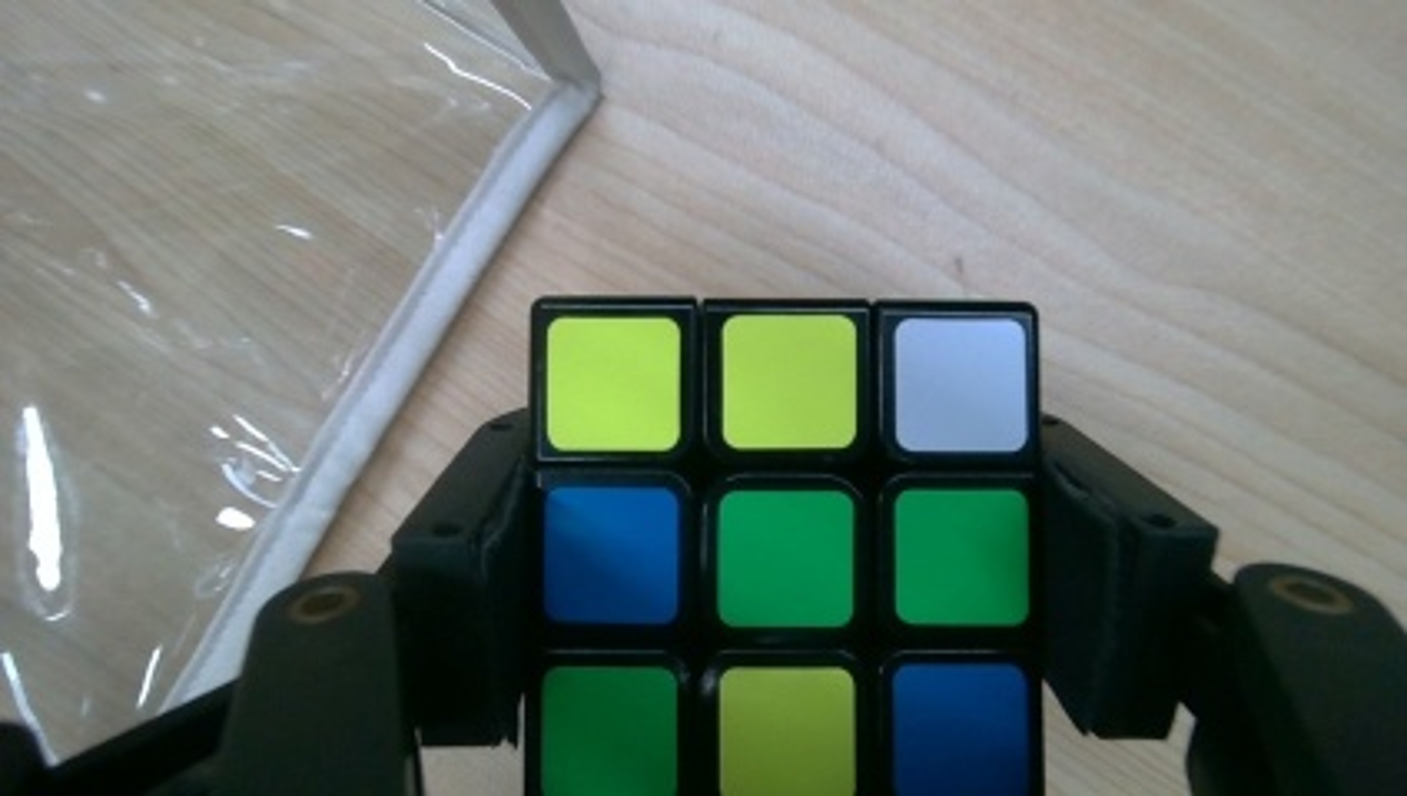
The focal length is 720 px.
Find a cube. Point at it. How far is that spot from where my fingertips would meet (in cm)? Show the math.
Where the fingertips would meet: pixel (759, 439), depth: about 11.2 cm
Cube: pixel (784, 548), depth: about 8.0 cm
Ahead = object depth - fingertip depth = 8.0 - 11.2 = -3.2 cm
Right of the fingertips: about 0.0 cm
Down from the fingertips: about 1.0 cm
Distance = sqrt(ahead^2 + right^2 + down^2) = sqrt((-3.2)^2 + 0.0^2 + 1.0^2) = 3.4 cm
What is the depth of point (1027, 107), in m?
0.16
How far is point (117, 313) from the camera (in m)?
0.16
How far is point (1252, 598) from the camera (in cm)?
6.3
